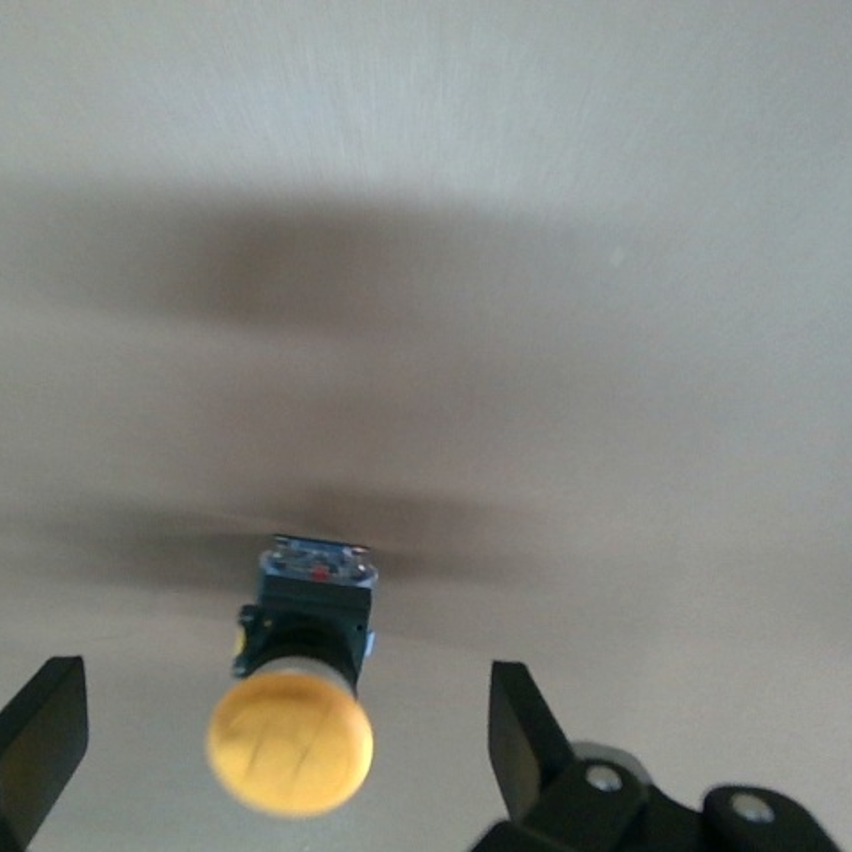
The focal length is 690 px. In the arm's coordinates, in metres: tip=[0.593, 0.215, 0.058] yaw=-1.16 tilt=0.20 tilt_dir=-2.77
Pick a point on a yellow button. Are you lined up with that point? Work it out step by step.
Yellow button: pixel (290, 744)
Going straight down, the gripper lands at: (294, 678)
Offset right in the image ≈ -0.001 m
Offset up in the image ≈ -0.008 m
Image right, in the arm's axes = (cos(yaw), sin(yaw)) = (cos(-1.16), sin(-1.16)) = (0.399, -0.917)
Image up, in the arm's axes = (-sin(yaw), cos(yaw)) = (0.917, 0.399)
Move = offset right · image right + offset up · image up = -0.001 · (0.399, -0.917) + (-0.008) · (0.917, 0.399) = (-0.008, -0.002) m
Target = tip + move = (0.593, 0.215) + (-0.008, -0.002) = (0.585, 0.213) m
Distance to move = √((-0.008)² + (-0.002)²) = 0.008 m
Lined up (within 0.02 m)? 0.008 < 0.02, so yes
